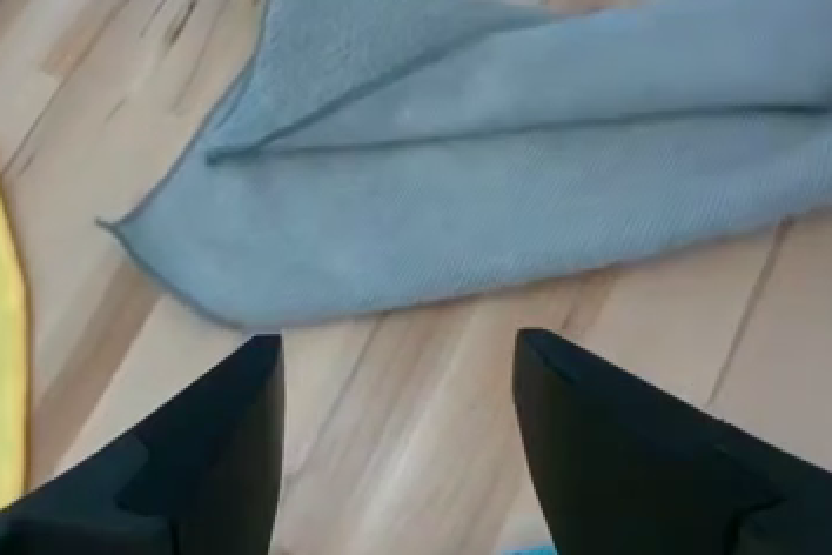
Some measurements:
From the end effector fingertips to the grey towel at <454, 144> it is 23.0 centimeters.
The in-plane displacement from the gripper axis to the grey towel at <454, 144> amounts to 4.5 centimeters right and 2.0 centimeters down.
